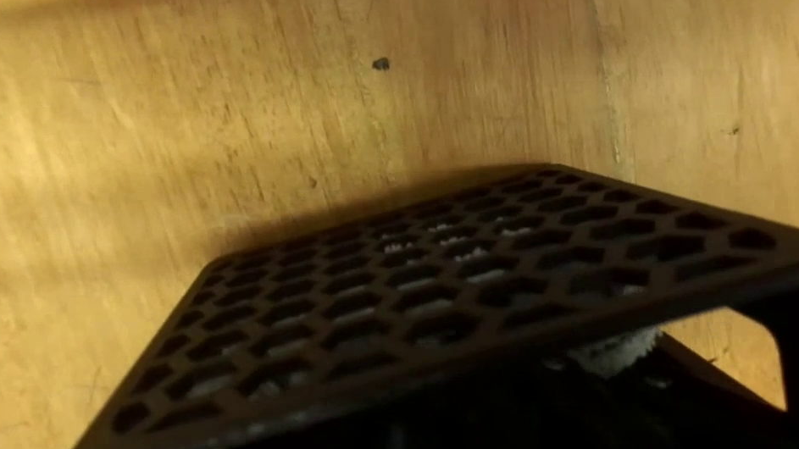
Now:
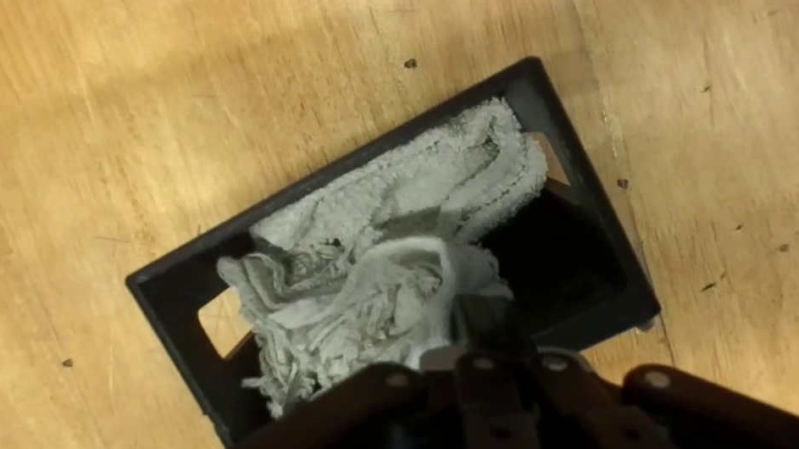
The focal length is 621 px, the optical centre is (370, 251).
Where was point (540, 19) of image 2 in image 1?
[553, 23]
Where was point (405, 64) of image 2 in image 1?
[374, 64]
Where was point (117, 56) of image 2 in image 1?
out of view
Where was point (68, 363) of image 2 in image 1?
out of view
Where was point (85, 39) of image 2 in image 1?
out of view
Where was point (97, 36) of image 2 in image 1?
out of view
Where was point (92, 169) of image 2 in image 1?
out of view
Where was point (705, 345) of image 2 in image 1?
hidden
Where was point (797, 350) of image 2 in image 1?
hidden
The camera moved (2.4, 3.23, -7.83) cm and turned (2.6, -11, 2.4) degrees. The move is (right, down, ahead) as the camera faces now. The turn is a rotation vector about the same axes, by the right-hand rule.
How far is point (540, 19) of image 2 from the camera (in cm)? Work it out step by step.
In image 1: (553, 23)
Lens distortion: small
Without the rotation = (553, 23) rotated by (-2.6, 11, -2.4) degrees = (678, 28)
Shift in x = 678 - 540 = 138 px
Pixels from centre = 678 - 370 = 308 px
Depth = (focal length * move right - pixels from centre * move ahead) / shift = (621 * 2.4 - 308 * (-7.83)) / 138 = (1490.4 - (-2411.64)) / 138 = 3902.04 / 138 = 28.3 cm
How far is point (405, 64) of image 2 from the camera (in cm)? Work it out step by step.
In image 1: (374, 64)
Lens distortion: small
Without the rotation = (374, 64) rotated by (-2.6, 11, -2.4) degrees = (487, 89)
Shift in x = 487 - 405 = 82 px
Pixels from centre = 487 - 370 = 117 px
Depth = (focal length * move right - pixels from centre * move ahead) / shift = (621 * 2.4 - 117 * (-7.83)) / 82 = (1490.4 - (-916.11)) / 82 = 2406.51 / 82 = 29.3 cm
